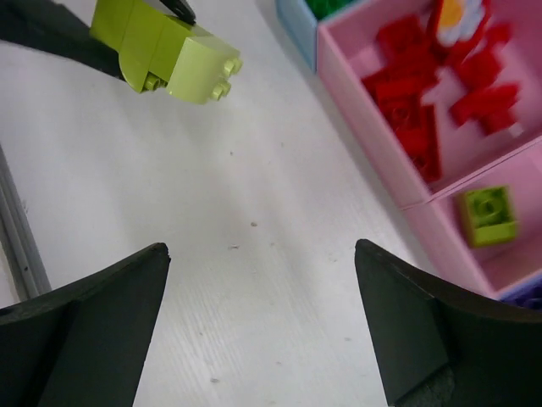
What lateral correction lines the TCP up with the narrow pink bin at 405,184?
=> right 10.3 centimeters
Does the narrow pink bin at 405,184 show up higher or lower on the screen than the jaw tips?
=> higher
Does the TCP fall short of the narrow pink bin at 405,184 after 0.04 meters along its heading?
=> yes
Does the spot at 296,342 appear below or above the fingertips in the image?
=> below
